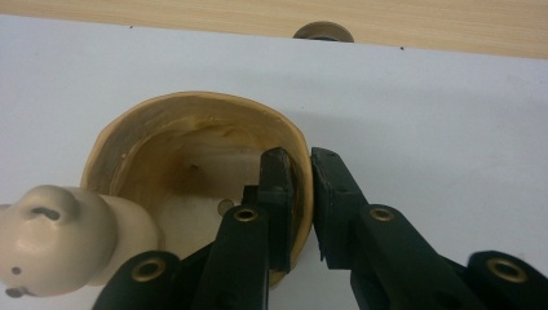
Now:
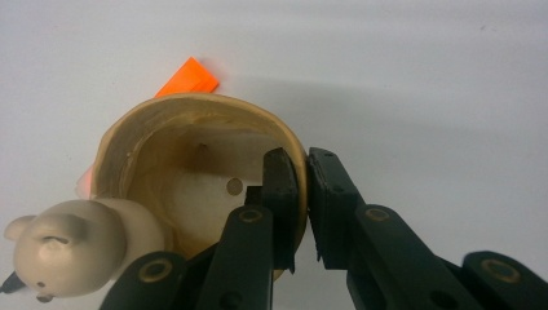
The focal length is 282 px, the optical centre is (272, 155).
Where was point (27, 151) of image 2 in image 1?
out of view
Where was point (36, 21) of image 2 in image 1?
out of view
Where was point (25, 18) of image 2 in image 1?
out of view
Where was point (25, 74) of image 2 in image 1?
out of view
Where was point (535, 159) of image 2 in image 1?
out of view
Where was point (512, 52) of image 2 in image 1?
out of view
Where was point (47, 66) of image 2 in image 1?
out of view
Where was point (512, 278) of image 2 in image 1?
on the gripper
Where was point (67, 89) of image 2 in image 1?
out of view
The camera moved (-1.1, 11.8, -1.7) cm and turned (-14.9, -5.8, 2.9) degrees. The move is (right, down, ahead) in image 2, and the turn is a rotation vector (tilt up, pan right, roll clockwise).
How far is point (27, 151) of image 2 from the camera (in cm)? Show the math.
Match in image 1: out of view, so can't triangulate
Estimated depth ≈ 21.3 cm
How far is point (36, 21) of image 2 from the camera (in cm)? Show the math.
Match in image 1: out of view, so can't triangulate
Estimated depth ≈ 21.9 cm
